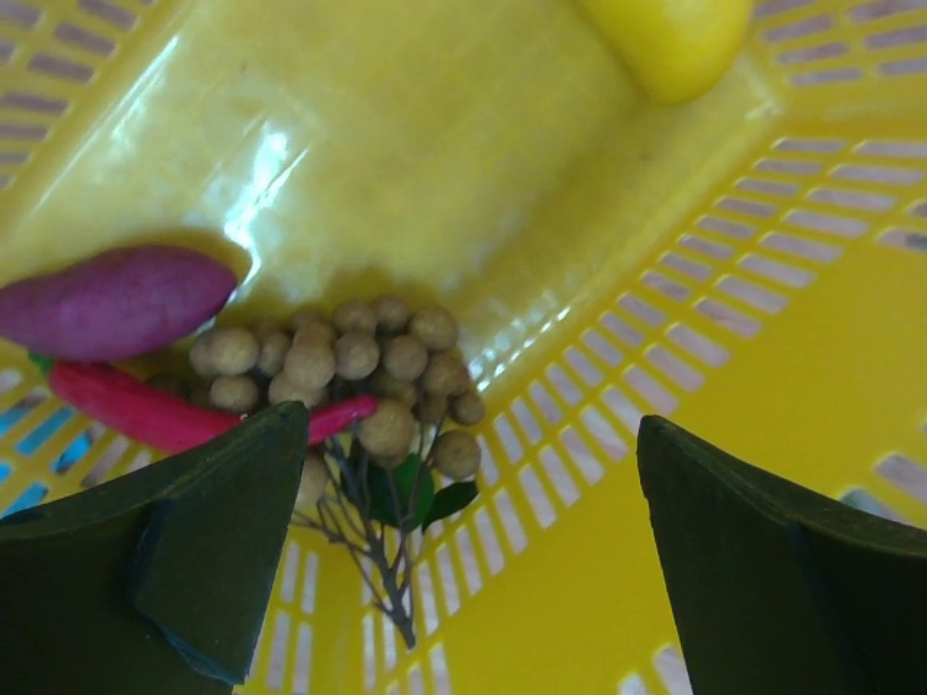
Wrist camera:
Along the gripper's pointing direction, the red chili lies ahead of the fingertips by 5 cm.
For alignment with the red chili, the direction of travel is left.
